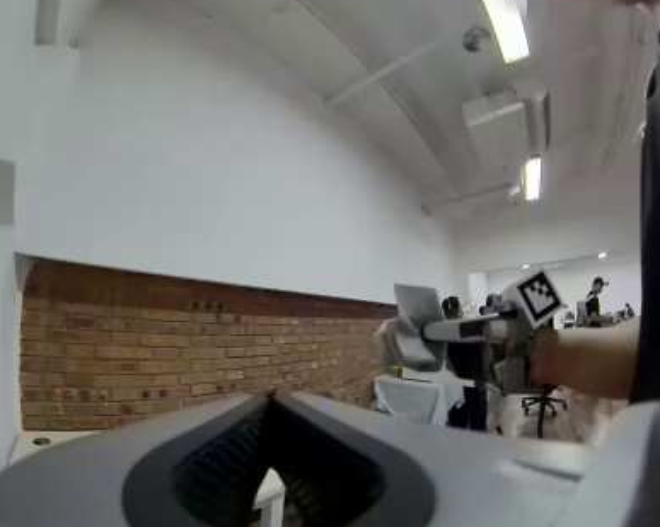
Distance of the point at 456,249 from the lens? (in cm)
About 511.0 cm.

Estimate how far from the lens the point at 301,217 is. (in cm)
About 153.1 cm.

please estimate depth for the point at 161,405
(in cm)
About 84.9 cm.

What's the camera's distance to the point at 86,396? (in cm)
About 61.4 cm.

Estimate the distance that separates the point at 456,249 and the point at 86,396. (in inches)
About 223.8 in.

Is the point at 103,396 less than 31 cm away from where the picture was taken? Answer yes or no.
No.

